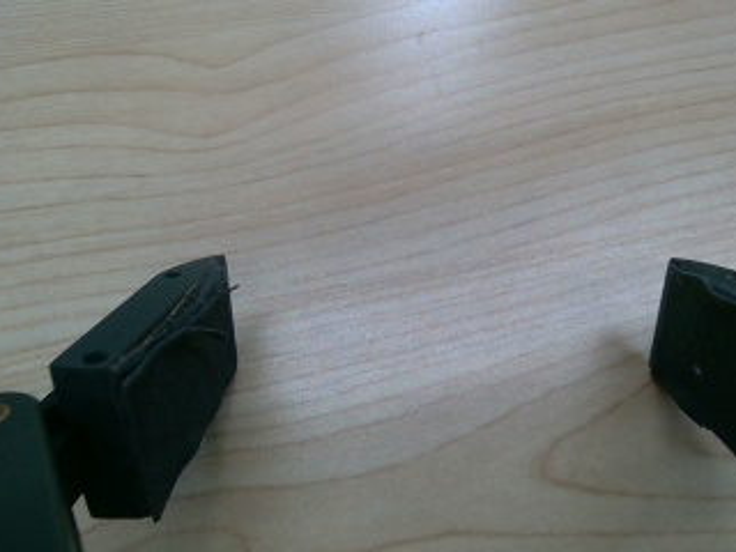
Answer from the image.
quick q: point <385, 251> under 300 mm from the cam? yes
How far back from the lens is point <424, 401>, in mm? 96 mm
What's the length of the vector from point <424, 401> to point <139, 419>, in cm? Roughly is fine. 5 cm
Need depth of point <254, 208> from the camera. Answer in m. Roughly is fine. 0.12 m
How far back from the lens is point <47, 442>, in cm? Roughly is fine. 6 cm
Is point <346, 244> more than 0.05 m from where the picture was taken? yes
